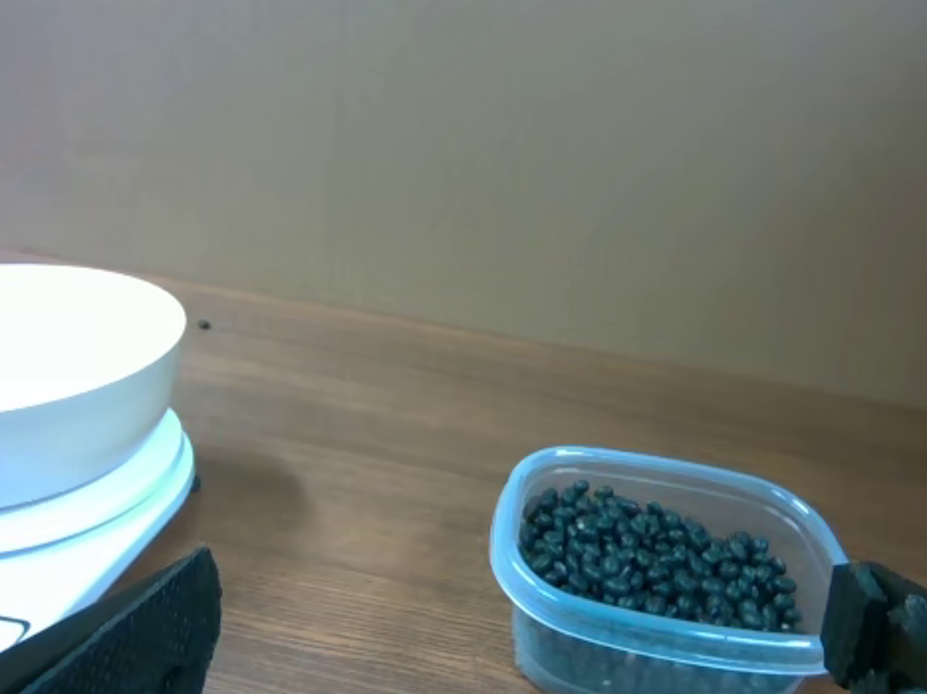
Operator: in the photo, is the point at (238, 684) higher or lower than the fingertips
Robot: lower
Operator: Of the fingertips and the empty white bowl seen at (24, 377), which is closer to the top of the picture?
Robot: the empty white bowl seen at (24, 377)
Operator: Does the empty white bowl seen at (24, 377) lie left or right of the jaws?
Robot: left
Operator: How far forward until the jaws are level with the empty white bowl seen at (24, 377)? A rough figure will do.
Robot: 25 centimetres
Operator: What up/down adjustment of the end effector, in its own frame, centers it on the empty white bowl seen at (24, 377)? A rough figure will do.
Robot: down by 9 centimetres
